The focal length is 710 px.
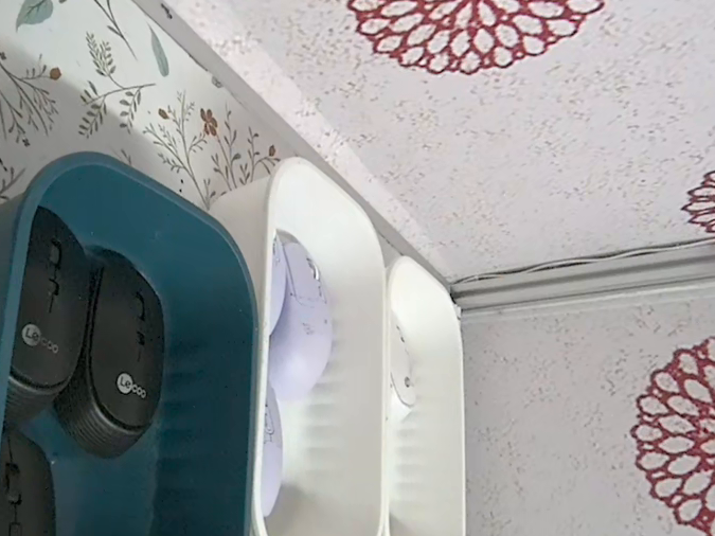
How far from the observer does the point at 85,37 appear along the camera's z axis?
1.305 feet

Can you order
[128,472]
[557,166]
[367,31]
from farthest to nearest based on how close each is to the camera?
[557,166] → [367,31] → [128,472]

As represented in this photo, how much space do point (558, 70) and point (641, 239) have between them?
0.317 meters

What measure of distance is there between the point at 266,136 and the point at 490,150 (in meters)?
0.225

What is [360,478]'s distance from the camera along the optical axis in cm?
51.8

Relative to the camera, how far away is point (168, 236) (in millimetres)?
372

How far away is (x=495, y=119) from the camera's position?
2.133 feet

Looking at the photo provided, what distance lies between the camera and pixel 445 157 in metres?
0.696

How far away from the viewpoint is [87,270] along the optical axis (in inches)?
13.49

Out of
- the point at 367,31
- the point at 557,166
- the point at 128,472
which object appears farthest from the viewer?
the point at 557,166

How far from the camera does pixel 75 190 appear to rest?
1.048 ft

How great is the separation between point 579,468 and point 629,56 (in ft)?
1.496

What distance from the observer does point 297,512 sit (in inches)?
19.54

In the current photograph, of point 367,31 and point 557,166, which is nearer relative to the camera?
point 367,31

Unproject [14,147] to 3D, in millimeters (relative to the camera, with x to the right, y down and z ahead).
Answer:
(-175, -57, 338)

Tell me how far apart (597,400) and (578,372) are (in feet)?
0.122

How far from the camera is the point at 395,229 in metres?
0.815

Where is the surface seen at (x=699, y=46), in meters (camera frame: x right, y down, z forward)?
(0.238, -0.147, 0.577)

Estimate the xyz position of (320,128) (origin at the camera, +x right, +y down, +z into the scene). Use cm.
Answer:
(-4.1, -11.5, 64.8)

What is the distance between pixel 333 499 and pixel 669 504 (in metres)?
0.459

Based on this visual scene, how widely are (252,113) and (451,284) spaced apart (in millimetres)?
465
